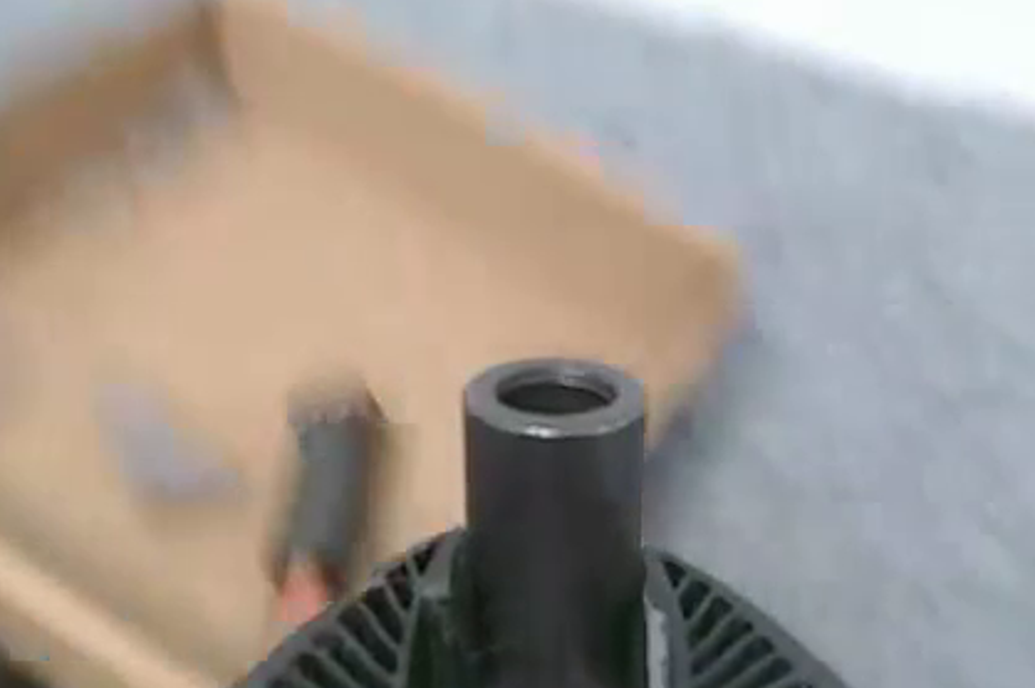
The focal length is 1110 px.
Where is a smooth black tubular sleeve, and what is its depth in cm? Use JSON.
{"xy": [553, 491], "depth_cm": 11.0}
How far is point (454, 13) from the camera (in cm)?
43.5
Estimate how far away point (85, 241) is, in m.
0.301
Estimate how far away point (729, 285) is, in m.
0.303
